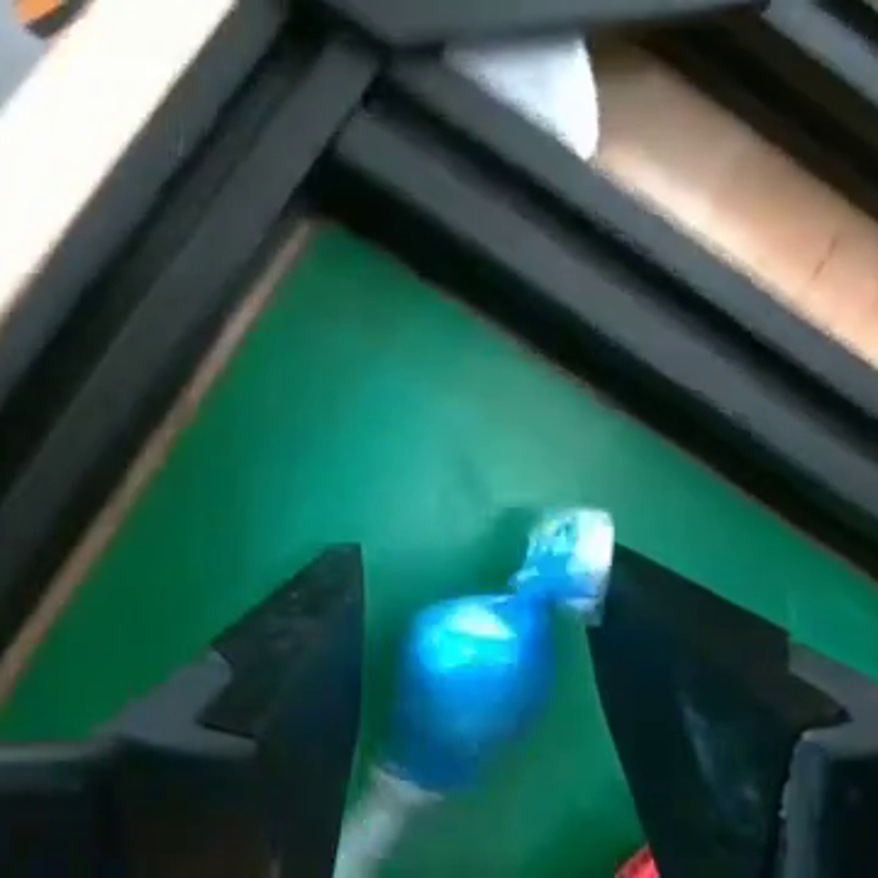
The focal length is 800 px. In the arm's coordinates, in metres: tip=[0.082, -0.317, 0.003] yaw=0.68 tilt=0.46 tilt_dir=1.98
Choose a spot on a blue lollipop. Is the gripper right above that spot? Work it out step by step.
Blue lollipop: pixel (469, 659)
Where the gripper would land: (487, 579)
Error right in the image ≈ -0.004 m
Error up in the image ≈ -0.010 m
Image right, in the arm's axes = (cos(yaw), sin(yaw)) = (cos(0.68), sin(0.68)) = (0.778, 0.629)
Image up, in the arm's axes = (-sin(yaw), cos(yaw)) = (-0.629, 0.778)
Move = error right × image right + error up × image up = -0.004 × (0.778, 0.629) + (-0.010) × (-0.629, 0.778) = (0.003, -0.010) m
Target = tip + move = (0.082, -0.317) + (0.003, -0.010) = (0.085, -0.327) m
Length of the move = √(0.003² + (-0.010)²) = 0.010 m
Lined up (within 0.02 m)? 0.010 < 0.02, so yes
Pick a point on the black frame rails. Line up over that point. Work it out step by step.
Black frame rails: pixel (593, 232)
Where the gripper would land: (487, 579)
Error right in the image ≈ 0.014 m
Error up in the image ≈ 0.048 m
Image right, in the arm's axes = (cos(yaw), sin(yaw)) = (cos(0.68), sin(0.68)) = (0.778, 0.629)
Image up, in the arm's axes = (-sin(yaw), cos(yaw)) = (-0.629, 0.778)
Move = error right × image right + error up × image up = 0.014 × (0.778, 0.629) + 0.048 × (-0.629, 0.778) = (-0.019, 0.046) m
Target = tip + move = (0.082, -0.317) + (-0.019, 0.046) = (0.063, -0.271) m
Length of the move = √((-0.019)² + 0.046²) = 0.050 m
Lined up before the move (within 0.02 m)? 0.050 ≥ 0.02, so no
